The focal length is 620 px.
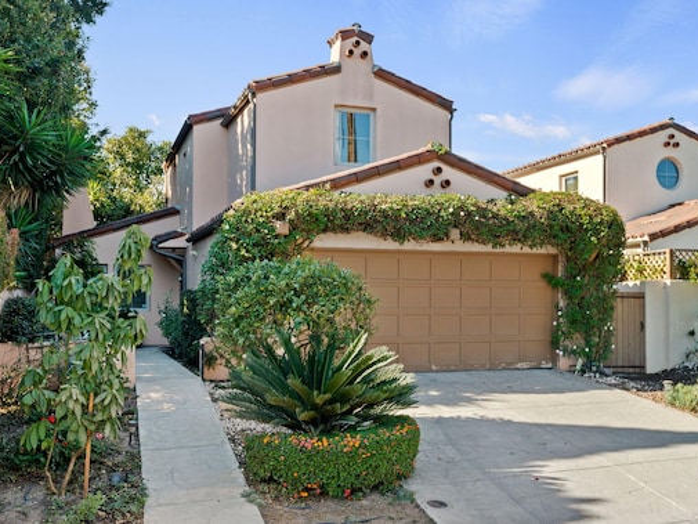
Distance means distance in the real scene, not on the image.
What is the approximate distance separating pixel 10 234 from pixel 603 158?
16471 millimetres

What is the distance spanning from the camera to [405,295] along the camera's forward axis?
11832 millimetres

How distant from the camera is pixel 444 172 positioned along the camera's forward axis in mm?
12282

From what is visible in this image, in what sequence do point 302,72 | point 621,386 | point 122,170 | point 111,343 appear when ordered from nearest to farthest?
point 111,343
point 621,386
point 302,72
point 122,170

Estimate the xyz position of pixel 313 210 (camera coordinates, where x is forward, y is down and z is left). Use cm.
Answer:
(1089, -90, 63)

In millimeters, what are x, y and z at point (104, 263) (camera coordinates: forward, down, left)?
(17520, 37, 6822)

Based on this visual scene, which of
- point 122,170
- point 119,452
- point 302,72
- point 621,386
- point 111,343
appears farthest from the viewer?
point 122,170

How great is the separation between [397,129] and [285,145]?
290cm

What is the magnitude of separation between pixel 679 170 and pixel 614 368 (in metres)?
10.6

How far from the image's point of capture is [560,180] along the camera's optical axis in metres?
21.2

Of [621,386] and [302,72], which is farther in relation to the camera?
[302,72]

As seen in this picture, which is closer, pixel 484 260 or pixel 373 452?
pixel 373 452

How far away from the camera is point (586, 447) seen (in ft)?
24.5

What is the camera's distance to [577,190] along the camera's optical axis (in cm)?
2057

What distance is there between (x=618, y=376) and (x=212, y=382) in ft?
26.0

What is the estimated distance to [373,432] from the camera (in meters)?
6.08

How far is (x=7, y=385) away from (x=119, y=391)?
4544 millimetres

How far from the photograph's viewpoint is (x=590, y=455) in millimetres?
7168

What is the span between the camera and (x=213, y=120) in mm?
17155

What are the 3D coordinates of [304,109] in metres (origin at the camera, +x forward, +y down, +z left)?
(14.50, -3.56, 1.03)

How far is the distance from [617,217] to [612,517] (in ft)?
26.4

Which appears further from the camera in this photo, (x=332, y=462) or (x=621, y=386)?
(x=621, y=386)

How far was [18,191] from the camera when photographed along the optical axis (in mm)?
12959
